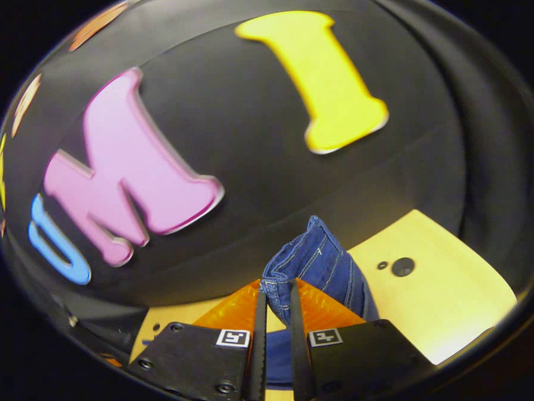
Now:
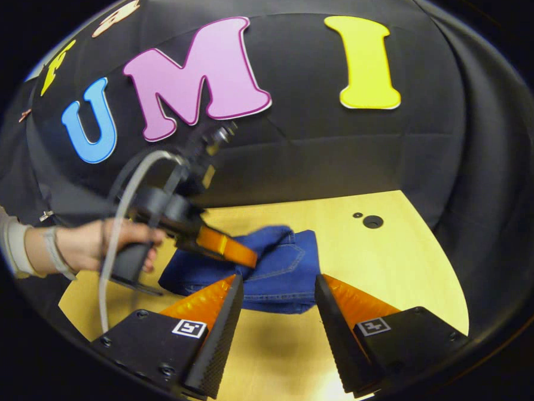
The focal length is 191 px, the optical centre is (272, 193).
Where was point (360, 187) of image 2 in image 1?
[374, 229]
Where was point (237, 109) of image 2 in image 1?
[184, 215]
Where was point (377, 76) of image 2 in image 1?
[345, 89]
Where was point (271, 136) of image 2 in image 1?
[243, 226]
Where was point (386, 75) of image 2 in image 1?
[356, 81]
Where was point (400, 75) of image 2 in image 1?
[371, 75]
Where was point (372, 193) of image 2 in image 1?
[387, 227]
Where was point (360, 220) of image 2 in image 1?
[387, 270]
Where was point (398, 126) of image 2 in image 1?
[393, 143]
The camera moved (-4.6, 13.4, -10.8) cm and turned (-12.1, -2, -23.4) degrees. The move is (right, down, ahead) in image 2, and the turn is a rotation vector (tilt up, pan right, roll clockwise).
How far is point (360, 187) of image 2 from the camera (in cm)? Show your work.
Match in image 1: (374, 229)
Lens distortion: too large to triangulate
Depth by eye ≈ 55.0 cm
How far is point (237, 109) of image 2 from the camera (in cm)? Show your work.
Match in image 1: (184, 215)
Lens distortion: too large to triangulate
Depth by eye ≈ 40.2 cm
